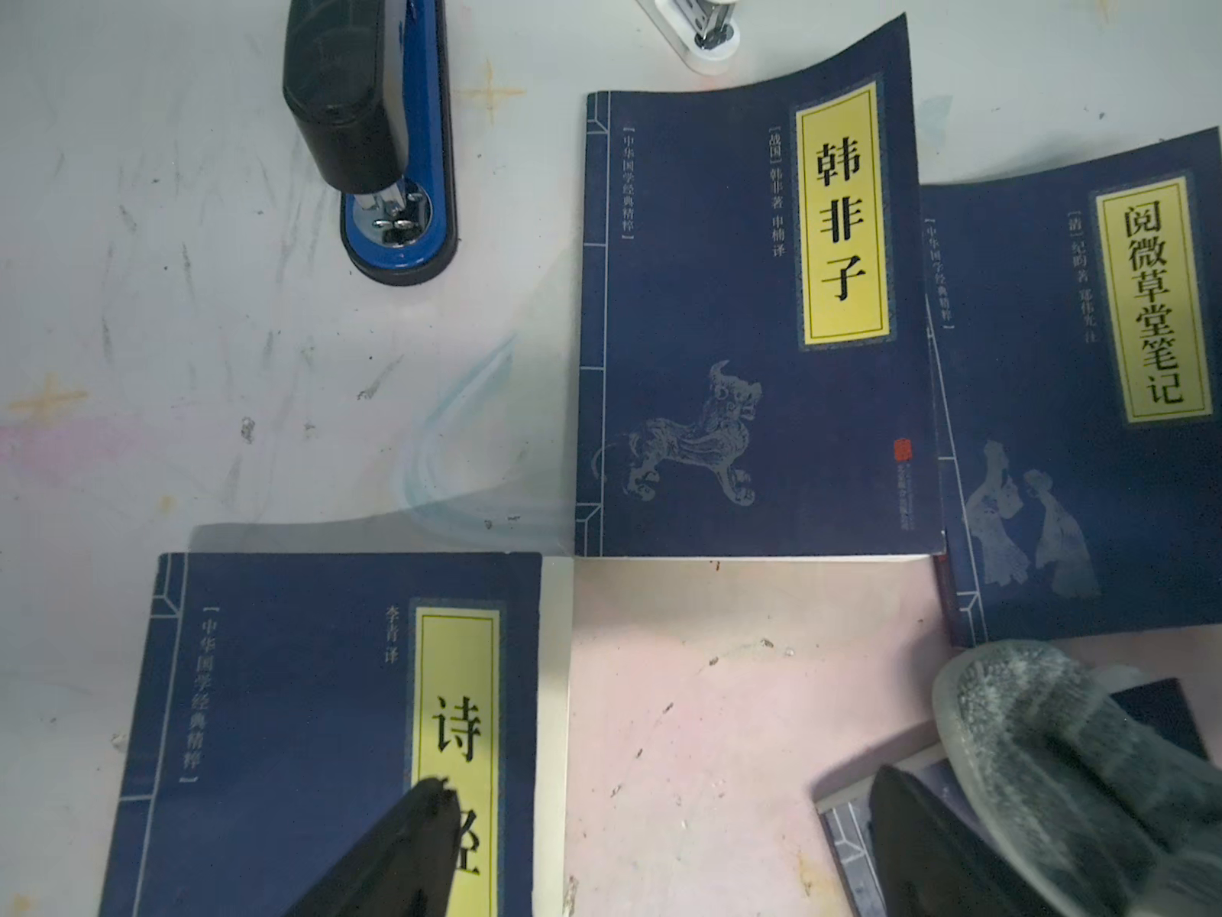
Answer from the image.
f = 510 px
A vertical line starts at the photo's centre and slides sideways. To cross the blue stapler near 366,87 before reaching a side edge, which way should it slide, left or right? left
If the image were rotated a full 360 degrees, which side would the grey striped cloth near 1135,794 be on, left or right? right
The blue stapler would fall on which page of a book spread, left or right, if the image is printed as-is? left
